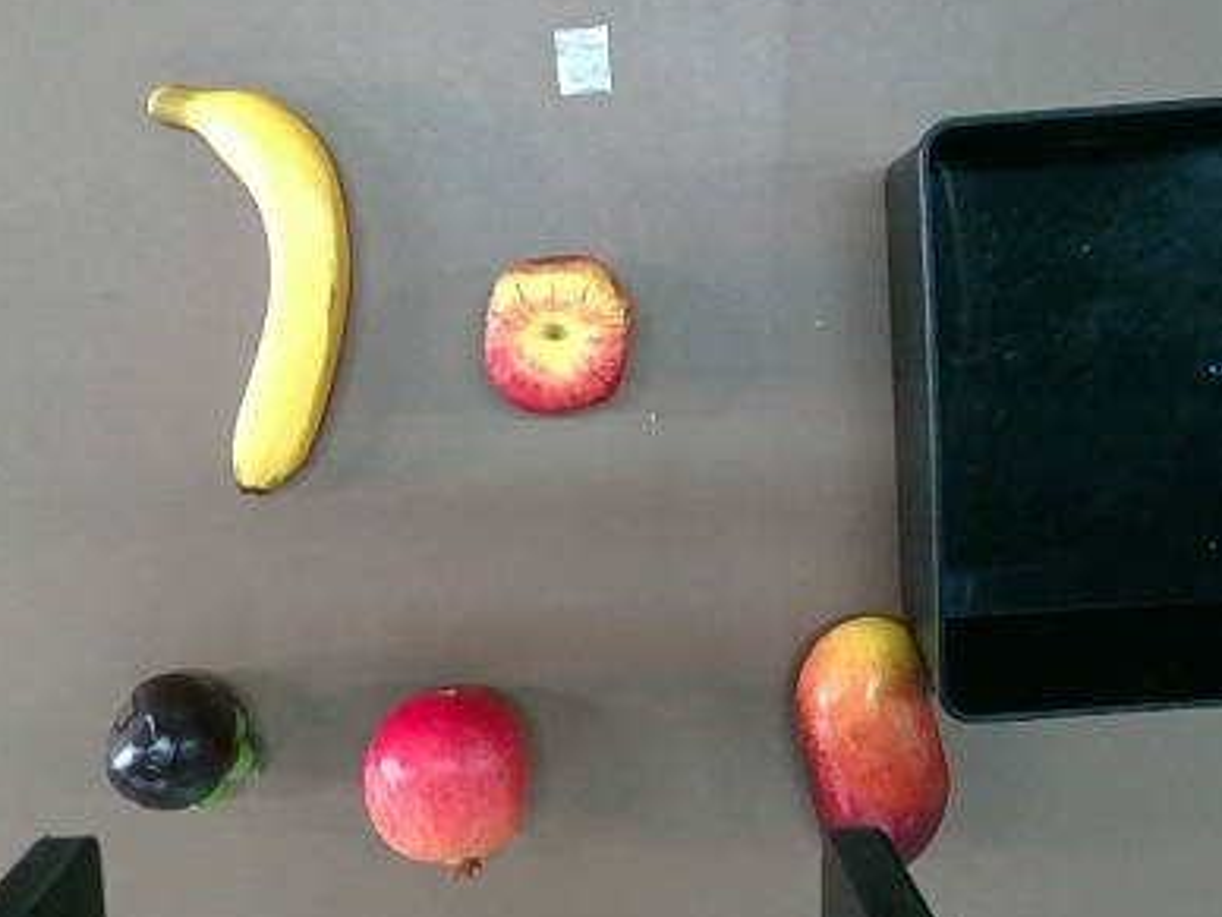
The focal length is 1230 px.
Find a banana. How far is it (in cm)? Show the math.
Pixel: (256, 133)
Edge pixels: (231, 90), (313, 446)
Span in the image = √((313 - 231)² + (446 - 90)²) = 365 px
Actual span ≈ 16.5 cm
Depth = focal length × actual span / span in the image = 1230 × 16.5 / 365 = 55.6 cm
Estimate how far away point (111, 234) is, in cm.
58.1
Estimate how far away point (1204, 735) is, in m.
0.593
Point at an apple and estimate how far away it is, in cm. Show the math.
Pixel: (555, 329)
Edge pixels: (555, 256), (555, 411)
Span in the image = 411 - 256 = 155 px
Actual span ≈ 6.6 cm
Depth = focal length × actual span / span in the image = 1230 × 6.6 / 155 = 52.4 cm
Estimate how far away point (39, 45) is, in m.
0.570
